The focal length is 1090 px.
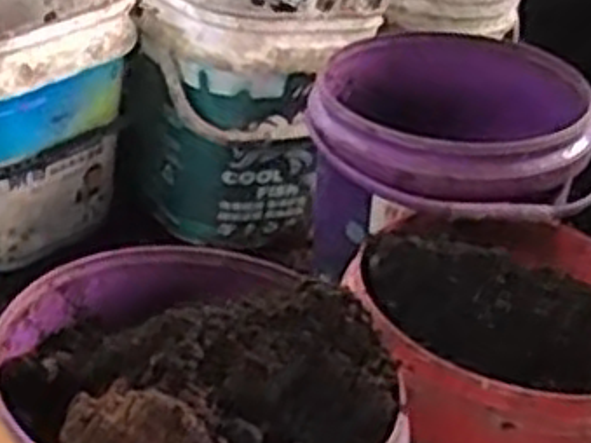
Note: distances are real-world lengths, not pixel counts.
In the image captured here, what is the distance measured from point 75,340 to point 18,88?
1.626 ft

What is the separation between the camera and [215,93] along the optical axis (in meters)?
1.384

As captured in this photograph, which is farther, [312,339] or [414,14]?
[414,14]

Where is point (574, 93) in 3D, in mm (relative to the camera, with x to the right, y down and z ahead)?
(306, -143, 1273)

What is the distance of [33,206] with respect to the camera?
1.371 m

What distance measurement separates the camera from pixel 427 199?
1132 millimetres

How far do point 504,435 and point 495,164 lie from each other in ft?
1.124

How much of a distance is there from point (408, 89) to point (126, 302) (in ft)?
1.971

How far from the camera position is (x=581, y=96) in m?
1.265

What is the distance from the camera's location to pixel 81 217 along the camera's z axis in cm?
146.3

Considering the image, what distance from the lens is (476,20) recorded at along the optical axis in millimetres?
1593

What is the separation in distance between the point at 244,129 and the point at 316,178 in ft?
0.436

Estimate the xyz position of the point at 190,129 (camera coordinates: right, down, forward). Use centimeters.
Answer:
(-13.7, -12.0, 142.2)

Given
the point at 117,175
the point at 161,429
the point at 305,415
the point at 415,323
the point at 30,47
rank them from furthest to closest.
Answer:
the point at 117,175
the point at 30,47
the point at 415,323
the point at 305,415
the point at 161,429

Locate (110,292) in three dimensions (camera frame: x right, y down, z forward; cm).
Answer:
(-15.5, 5.9, 90.4)

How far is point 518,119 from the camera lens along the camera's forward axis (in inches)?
51.16

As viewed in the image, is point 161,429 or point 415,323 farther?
point 415,323

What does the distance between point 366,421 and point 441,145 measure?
46.2cm

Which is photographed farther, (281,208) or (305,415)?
(281,208)

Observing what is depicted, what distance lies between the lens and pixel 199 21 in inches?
54.03

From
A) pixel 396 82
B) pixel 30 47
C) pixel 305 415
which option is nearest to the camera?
pixel 305 415

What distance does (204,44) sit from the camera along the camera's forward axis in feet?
4.507

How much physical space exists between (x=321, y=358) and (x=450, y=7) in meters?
0.870
